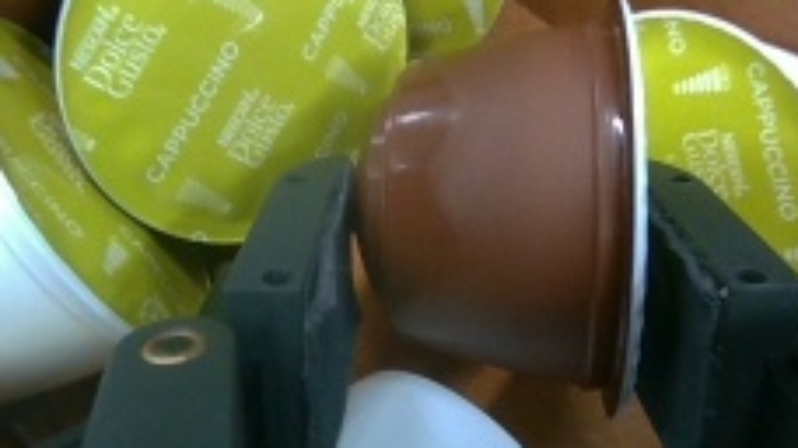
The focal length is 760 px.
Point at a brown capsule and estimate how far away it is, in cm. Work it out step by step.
Pixel: (505, 211)
Edges: (355, 203), (645, 203)
Apparent span = 645 - 355 = 290 px
Actual span ≈ 3.2 cm
Depth = focal length · actual span / apparent span = 760 · 3.2 / 290 = 8.4 cm
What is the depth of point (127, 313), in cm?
8.7
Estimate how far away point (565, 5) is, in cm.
15.1
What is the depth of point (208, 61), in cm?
10.2
